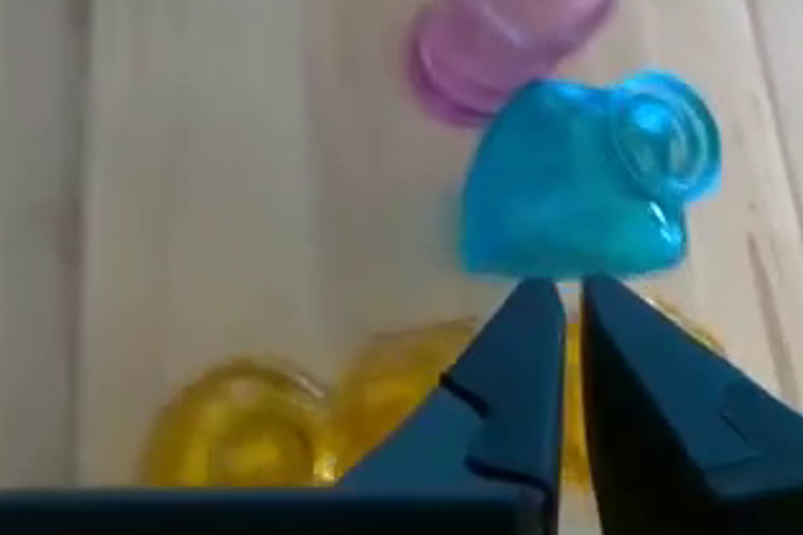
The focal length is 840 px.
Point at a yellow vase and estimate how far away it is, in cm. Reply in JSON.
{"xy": [240, 436], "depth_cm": 22.4}
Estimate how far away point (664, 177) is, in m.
0.271
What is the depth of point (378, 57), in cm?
38.5
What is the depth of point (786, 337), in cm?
48.3
